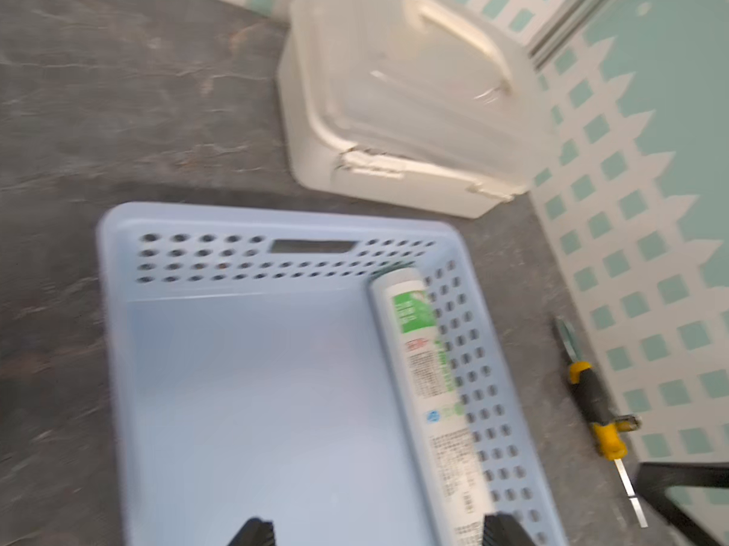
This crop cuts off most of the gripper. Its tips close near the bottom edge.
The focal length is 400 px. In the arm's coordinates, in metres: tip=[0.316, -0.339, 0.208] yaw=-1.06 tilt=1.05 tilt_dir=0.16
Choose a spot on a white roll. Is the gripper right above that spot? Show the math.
White roll: pixel (437, 428)
Spot straight below the gripper: (207, 543)
Error right in the image ≈ 0.149 m
Error up in the image ≈ 0.074 m
Image right, in the arm's axes = (cos(yaw), sin(yaw)) = (cos(-1.06), sin(-1.06)) = (0.489, -0.872)
Image up, in the arm's axes = (-sin(yaw), cos(yaw)) = (0.872, 0.489)
Move = error right * image right + error up * image up = 0.149 * (0.489, -0.872) + 0.074 * (0.872, 0.489) = (0.137, -0.094) m
Goal = tip + move = (0.316, -0.339) + (0.137, -0.094) = (0.453, -0.433) m
Distance to move = sqrt(0.137^2 + (-0.094)^2) = 0.166 m
Lined up (within 0.02 m)? 0.166 >= 0.02, so no
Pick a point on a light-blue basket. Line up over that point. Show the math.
Light-blue basket: pixel (261, 416)
Spot straight below the gripper: (207, 543)
Error right in the image ≈ 0.023 m
Error up in the image ≈ 0.074 m
Image right, in the arm's axes = (cos(yaw), sin(yaw)) = (cos(-1.06), sin(-1.06)) = (0.489, -0.872)
Image up, in the arm's axes = (-sin(yaw), cos(yaw)) = (0.872, 0.489)
Move = error right * image right + error up * image up = 0.023 * (0.489, -0.872) + 0.074 * (0.872, 0.489) = (0.076, 0.016) m
Goal = tip + move = (0.316, -0.339) + (0.076, 0.016) = (0.392, -0.323) m
Distance to move = sqrt(0.076^2 + 0.016^2) = 0.078 m
Lined up already (within 0.02 m)? 0.078 >= 0.02, so no
